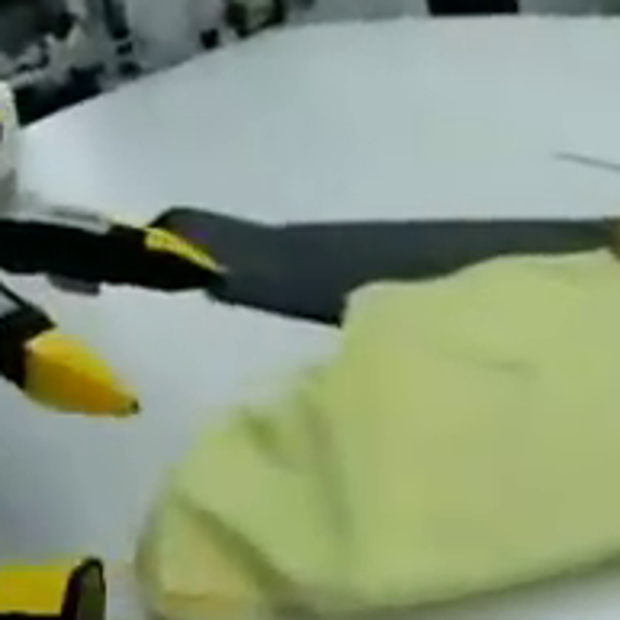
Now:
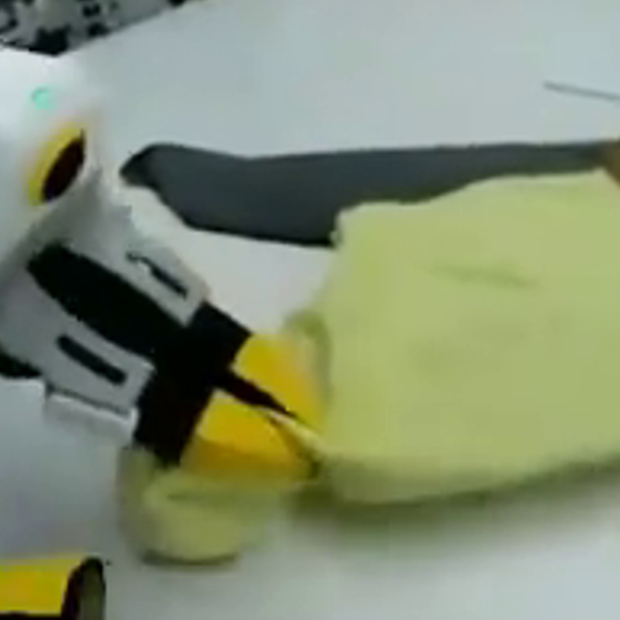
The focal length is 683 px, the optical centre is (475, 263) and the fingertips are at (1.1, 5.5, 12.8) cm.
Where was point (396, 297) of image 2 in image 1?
[398, 382]
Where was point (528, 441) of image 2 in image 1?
[519, 535]
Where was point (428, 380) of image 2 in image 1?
[424, 471]
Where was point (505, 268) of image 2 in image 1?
[506, 354]
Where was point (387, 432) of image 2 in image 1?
[382, 523]
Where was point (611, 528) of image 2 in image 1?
out of view
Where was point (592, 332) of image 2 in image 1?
[584, 424]
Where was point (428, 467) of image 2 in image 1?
[422, 560]
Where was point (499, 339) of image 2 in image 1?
[496, 429]
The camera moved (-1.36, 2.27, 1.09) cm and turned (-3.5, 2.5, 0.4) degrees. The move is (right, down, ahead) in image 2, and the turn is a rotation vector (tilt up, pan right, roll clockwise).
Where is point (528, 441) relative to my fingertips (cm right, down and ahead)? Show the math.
Same point in image 1: (519, 535)
Lens distortion: too large to triangulate
Estimated depth: about 23.0 cm
Right of the camera: about 1.8 cm
Down from the camera: about 6.2 cm
Offset = (right, down, depth) - fingertips = (1.8, 6.2, 23.0) - (1.1, 5.5, 12.8) = (0.7, 0.7, 10.2) cm
Between the fingers? no
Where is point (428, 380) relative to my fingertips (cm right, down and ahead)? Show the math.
Same point in image 1: (424, 471)
Lens distortion: too large to triangulate
Estimated depth: about 25.2 cm
Right of the camera = (x - centre x) * depth / focal length = (428 - 475) * 25.2 / 683 = -1.7 cm
Down from the camera = (y - centre y) * depth / focal length = (380 - 263) * 25.2 / 683 = 4.3 cm
Offset = (right, down, depth) - fingertips = (-1.7, 4.3, 25.2) - (1.1, 5.5, 12.8) = (-2.8, -1.2, 12.4) cm
Between the fingers? no
